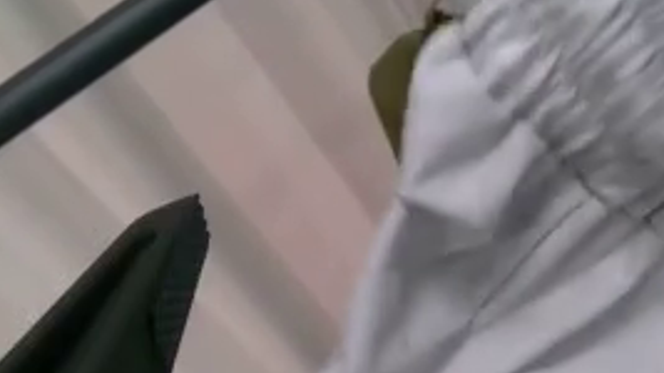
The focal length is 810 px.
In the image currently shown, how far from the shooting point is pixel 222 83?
47.74 inches

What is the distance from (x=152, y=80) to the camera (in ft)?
3.878

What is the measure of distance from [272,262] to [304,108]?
252 mm

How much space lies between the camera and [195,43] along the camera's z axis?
117.7 centimetres

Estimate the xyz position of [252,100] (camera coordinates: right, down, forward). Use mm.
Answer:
(-111, -125, 1234)

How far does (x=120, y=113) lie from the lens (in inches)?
46.29

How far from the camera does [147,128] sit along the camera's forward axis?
1195mm

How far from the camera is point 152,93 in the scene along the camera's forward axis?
1.187 metres

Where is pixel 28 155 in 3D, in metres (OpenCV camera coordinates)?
(-0.395, -0.038, 1.139)

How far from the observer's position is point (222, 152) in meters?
1.240

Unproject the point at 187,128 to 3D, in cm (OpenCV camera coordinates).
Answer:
(-20.1, -8.2, 121.7)

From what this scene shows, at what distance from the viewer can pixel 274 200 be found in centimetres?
129.0

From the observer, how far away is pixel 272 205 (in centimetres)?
129.1
